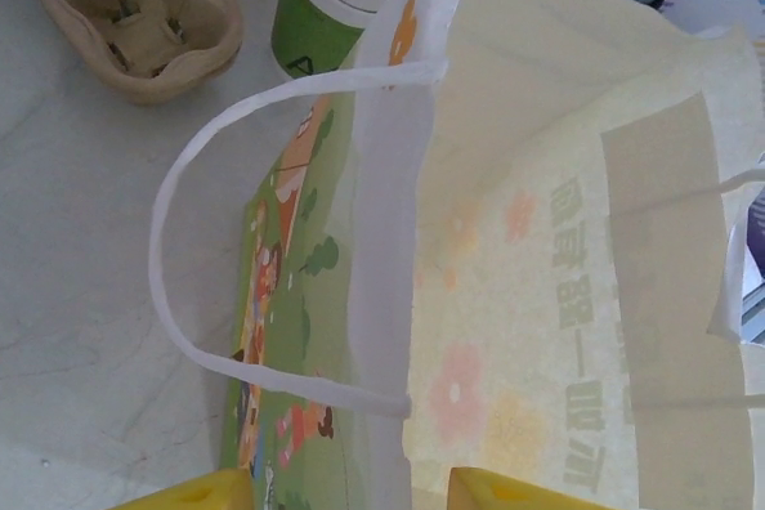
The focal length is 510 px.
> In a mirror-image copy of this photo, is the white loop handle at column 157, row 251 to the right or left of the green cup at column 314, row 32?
Right
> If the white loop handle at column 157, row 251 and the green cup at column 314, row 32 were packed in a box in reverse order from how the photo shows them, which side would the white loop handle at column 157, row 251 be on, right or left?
Right
